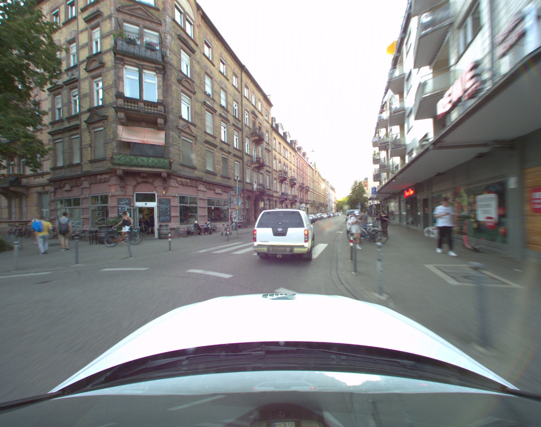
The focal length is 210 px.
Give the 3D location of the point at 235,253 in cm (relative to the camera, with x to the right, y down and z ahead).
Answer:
(-140, 158, 838)

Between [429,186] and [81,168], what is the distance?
76.3ft

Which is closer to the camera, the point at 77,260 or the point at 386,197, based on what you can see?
the point at 77,260

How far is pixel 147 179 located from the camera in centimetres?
1419

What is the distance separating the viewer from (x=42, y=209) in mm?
17555

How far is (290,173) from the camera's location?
1710 inches

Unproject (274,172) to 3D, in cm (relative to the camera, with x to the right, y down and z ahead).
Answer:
(68, -650, 3401)

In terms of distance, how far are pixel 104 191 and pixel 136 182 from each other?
2268mm

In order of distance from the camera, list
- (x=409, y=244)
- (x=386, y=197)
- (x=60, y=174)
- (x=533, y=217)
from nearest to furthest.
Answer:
1. (x=533, y=217)
2. (x=409, y=244)
3. (x=60, y=174)
4. (x=386, y=197)

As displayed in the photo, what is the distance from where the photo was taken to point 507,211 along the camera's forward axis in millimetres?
5973

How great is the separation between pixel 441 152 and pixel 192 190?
50.8ft

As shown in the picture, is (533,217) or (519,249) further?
(519,249)

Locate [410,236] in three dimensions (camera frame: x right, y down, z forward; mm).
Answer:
(7815, 1292, 11436)

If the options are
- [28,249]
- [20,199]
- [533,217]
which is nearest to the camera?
[533,217]

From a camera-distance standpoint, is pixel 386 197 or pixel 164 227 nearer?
pixel 164 227

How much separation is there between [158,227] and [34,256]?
5774 millimetres

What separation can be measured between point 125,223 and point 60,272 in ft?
17.8

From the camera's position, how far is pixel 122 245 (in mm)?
11426

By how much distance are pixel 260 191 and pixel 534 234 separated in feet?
76.3

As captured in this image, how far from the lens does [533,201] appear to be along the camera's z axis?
521 centimetres

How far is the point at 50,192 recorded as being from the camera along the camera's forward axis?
55.0 ft

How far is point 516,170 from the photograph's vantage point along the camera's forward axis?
18.4ft

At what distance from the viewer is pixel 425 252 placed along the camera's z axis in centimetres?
711
